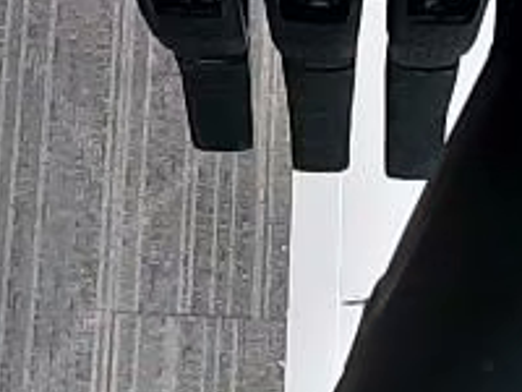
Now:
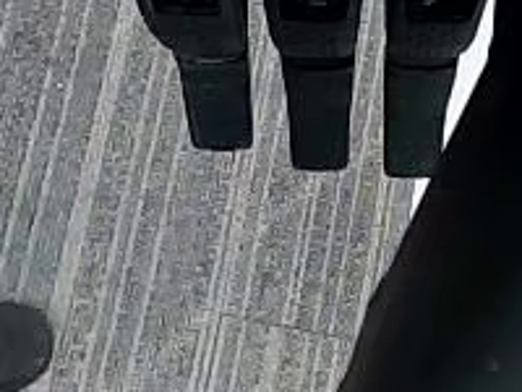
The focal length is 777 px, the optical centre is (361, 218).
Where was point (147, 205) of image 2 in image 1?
[19, 212]
